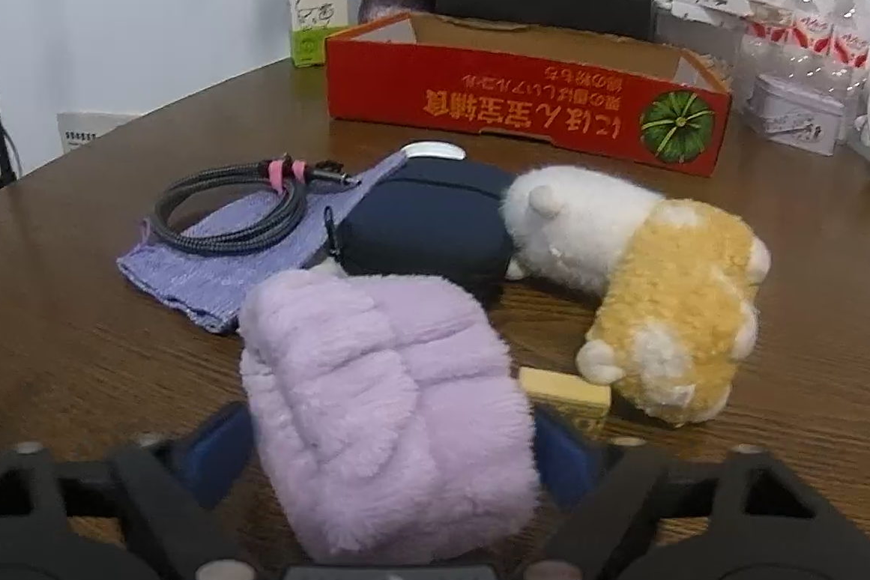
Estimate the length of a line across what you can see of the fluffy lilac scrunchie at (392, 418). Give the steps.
Actual size ≈ 6.0 cm
Opposite edges: (257, 439), (514, 382)
Size in the image = sqrt((514 - 257)^2 + (439 - 382)^2) = 263 px
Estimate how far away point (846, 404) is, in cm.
18.1
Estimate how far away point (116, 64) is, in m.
0.99
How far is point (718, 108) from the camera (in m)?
0.35
